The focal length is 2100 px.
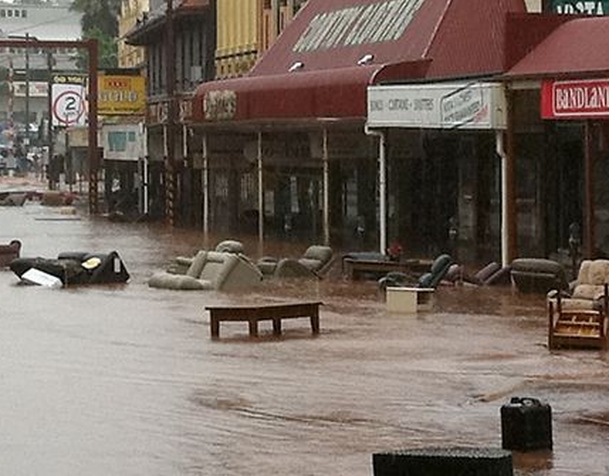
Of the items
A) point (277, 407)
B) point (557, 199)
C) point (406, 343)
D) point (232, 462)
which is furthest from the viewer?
point (557, 199)

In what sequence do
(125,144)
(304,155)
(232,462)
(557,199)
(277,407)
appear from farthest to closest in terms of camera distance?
(125,144) → (304,155) → (557,199) → (277,407) → (232,462)

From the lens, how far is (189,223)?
212 ft

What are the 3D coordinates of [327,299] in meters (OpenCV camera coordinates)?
(0.36, 0.98, 33.64)

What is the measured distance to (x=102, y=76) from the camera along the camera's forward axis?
79.3m

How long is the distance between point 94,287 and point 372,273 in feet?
16.2

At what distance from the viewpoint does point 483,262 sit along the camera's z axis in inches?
1653

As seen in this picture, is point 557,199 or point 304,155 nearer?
point 557,199

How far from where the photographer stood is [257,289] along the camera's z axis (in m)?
35.8

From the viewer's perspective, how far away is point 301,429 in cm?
1826

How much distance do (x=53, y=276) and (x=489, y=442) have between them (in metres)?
20.7

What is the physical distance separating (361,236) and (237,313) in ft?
72.2

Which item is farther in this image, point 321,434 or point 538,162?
point 538,162

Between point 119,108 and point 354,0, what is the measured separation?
28108 millimetres

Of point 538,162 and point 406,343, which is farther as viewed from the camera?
point 538,162

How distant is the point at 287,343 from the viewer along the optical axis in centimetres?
2634

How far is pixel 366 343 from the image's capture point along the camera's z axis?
26245 millimetres

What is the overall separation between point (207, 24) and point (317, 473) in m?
55.5

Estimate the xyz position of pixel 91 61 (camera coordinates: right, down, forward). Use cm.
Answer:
(-790, -654, 7777)

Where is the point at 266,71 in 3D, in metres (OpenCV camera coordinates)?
(-1.00, -4.34, 54.87)

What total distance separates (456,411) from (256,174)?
39.0 m

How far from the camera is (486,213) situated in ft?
141

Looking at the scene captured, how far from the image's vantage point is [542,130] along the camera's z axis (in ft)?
127
